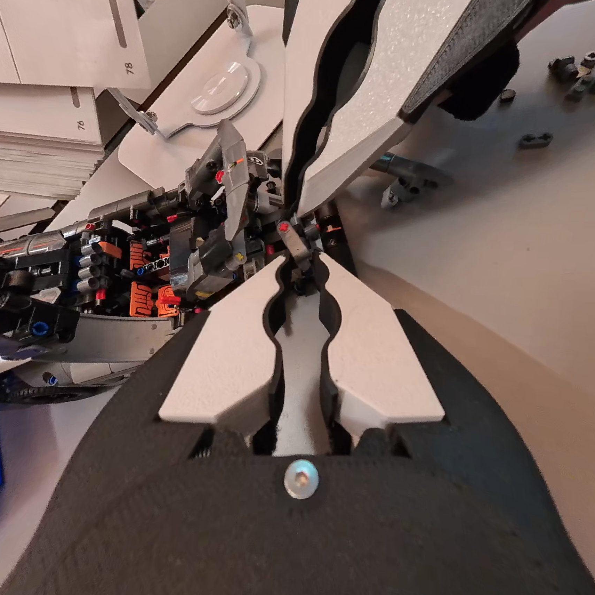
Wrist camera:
Input: For this image, determine the depth of the round raised disc located at <223, 86>. Use cm. Tell me briefly.
Output: Around 25.5 cm.
Input: For this image, determine the depth of the white table located at <512, 276>. Use cm. Tell me briefly.
Output: Around 14.6 cm.
Input: For this image, determine the depth of the flat white stand plate located at <201, 124>. Use cm. Tell me briefly.
Output: Around 25.5 cm.
